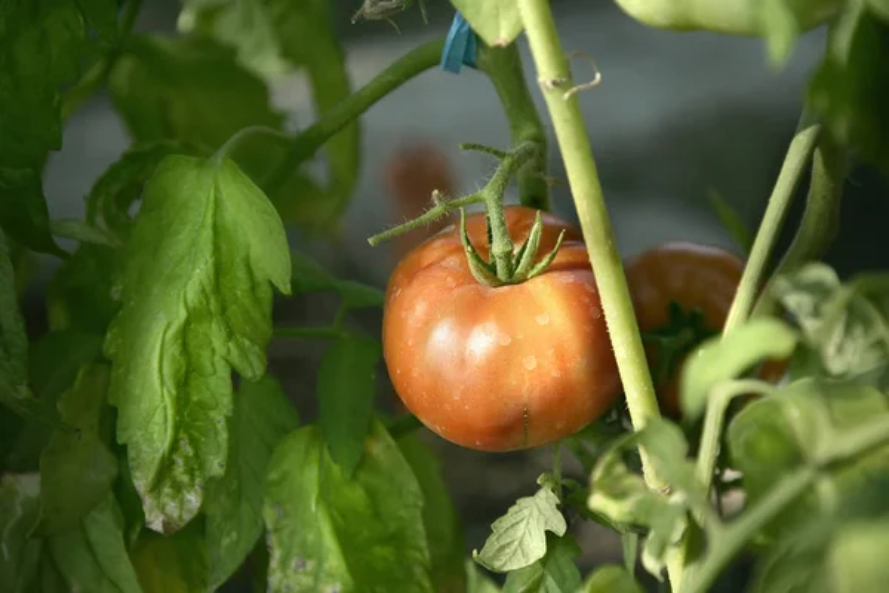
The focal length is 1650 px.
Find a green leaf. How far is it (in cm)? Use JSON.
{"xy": [191, 325], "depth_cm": 52.6}
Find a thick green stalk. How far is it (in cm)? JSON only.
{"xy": [353, 108], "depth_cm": 59.1}
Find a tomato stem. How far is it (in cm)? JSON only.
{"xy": [774, 220], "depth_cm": 48.7}
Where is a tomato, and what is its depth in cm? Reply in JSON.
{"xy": [498, 340], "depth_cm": 50.4}
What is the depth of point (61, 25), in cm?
56.9
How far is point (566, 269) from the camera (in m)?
0.522
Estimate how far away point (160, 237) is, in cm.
54.2
